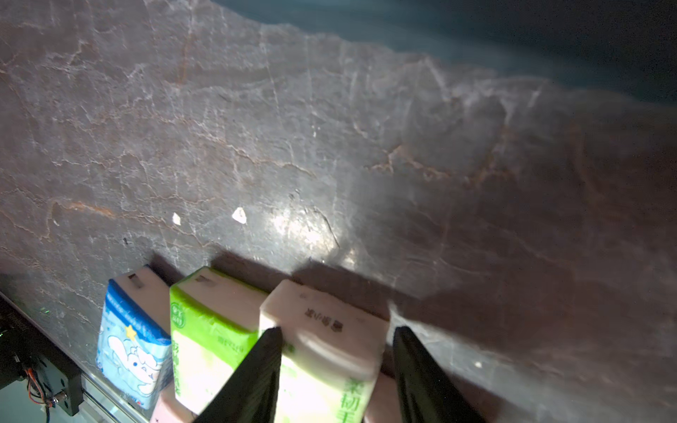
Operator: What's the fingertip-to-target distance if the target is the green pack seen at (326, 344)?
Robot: 0.5 cm from the fingertips.
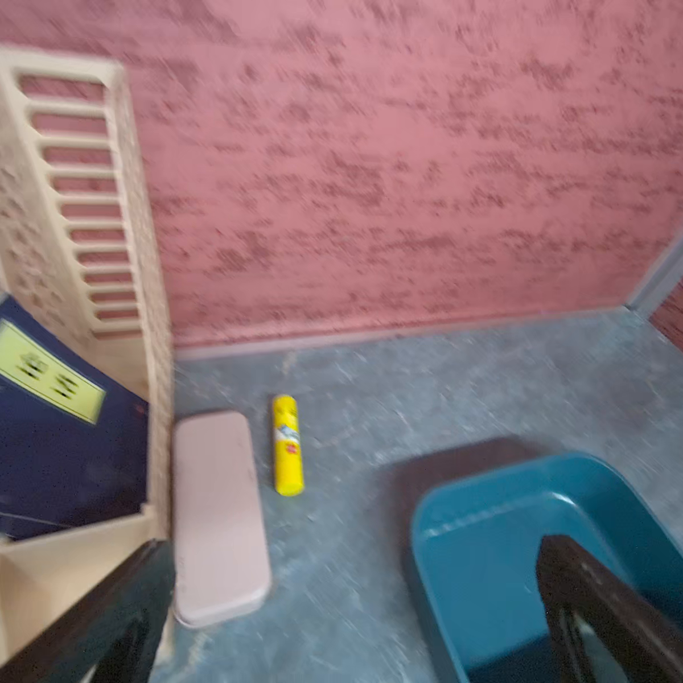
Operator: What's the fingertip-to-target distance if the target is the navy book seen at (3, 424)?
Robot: 27.3 cm from the fingertips.
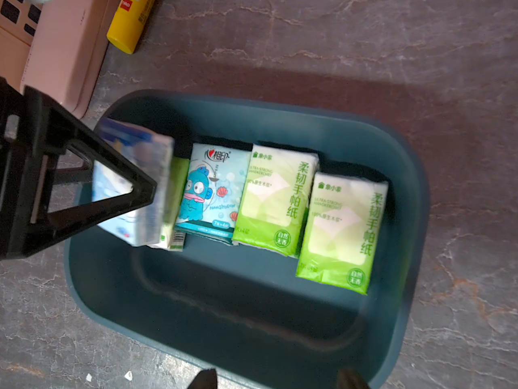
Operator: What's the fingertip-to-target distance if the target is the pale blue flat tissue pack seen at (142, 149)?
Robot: 18.2 cm from the fingertips.
